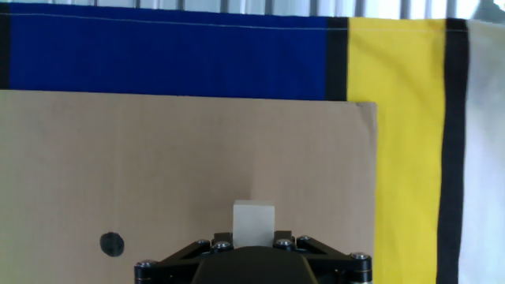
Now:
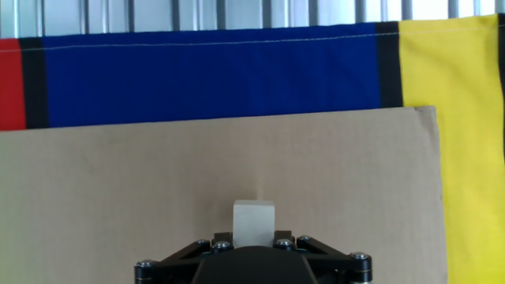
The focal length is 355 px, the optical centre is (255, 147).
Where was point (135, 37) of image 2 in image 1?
[96, 10]
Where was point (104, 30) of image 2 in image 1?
[69, 1]
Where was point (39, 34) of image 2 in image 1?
[9, 0]
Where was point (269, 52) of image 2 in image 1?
[223, 36]
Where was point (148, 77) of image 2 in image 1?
[105, 50]
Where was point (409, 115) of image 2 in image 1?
[351, 110]
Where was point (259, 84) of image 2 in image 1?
[211, 66]
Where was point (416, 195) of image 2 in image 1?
[350, 186]
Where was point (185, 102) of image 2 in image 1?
[138, 77]
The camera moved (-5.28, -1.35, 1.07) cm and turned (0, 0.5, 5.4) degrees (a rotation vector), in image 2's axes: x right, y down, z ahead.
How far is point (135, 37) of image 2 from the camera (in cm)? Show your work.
In image 1: (96, 10)
Lens distortion: small
Without the rotation = (96, 10) rotated by (0, -0.5, -5.4) degrees = (80, 25)
Parallax in x = 80 − 135 = -55 px
Pixels from centre = 80 − 255 = -175 px
Depth = (focal length × move right − pixels from centre × move ahead) / parallax = (355 × (-5.28) − (-175) × 1.07) / (-55) = (-1874.4 − (-187.25)) / (-55) = -1687.15 / (-55) = 30.7 cm
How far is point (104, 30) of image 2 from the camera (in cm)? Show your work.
In image 1: (69, 1)
Lens distortion: small
Without the rotation = (69, 1) rotated by (0, -0.5, -5.4) degrees = (52, 19)
Parallax in x = 52 − 104 = -52 px
Pixels from centre = 52 − 255 = -203 px
Depth = (focal length × move right − pixels from centre × move ahead) / parallax = (355 × (-5.28) − (-203) × 1.07) / (-52) = (-1874.4 − (-217.21)) / (-52) = -1657.19 / (-52) = 31.9 cm
